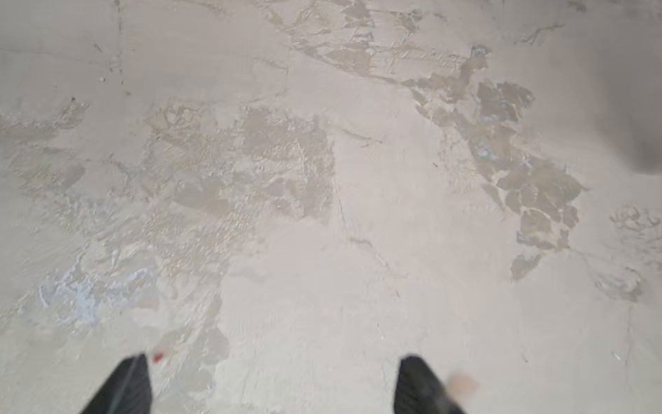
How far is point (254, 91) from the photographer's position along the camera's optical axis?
363 millimetres

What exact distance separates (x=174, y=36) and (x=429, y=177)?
0.233 metres

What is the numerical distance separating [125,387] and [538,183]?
0.407 meters

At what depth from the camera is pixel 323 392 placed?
319 millimetres

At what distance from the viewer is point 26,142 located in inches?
11.56

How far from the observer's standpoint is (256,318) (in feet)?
1.039

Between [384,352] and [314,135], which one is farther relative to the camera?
[314,135]

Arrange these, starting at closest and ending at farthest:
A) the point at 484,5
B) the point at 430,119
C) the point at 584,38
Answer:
the point at 430,119
the point at 484,5
the point at 584,38

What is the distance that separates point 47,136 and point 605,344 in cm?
43.0

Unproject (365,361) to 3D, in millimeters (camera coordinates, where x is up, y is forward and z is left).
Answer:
(-91, 334, -19)

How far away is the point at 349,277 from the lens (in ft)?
1.137

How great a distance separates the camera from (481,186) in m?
0.408

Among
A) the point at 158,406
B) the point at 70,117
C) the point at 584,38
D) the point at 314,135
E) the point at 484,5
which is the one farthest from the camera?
the point at 584,38

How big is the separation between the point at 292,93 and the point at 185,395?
0.213 meters

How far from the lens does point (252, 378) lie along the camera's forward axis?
1.006ft

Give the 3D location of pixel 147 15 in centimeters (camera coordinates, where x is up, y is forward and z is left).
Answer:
(14.5, 34.9, 15.0)

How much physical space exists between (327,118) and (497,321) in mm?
186

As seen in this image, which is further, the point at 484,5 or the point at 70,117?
the point at 484,5

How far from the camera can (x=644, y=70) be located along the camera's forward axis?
0.525m

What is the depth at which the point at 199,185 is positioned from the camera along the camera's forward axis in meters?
0.327

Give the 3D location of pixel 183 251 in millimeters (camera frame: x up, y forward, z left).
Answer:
(-26, 311, 99)

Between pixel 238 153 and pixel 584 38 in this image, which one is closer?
pixel 238 153

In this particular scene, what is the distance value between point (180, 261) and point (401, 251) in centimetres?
16.0
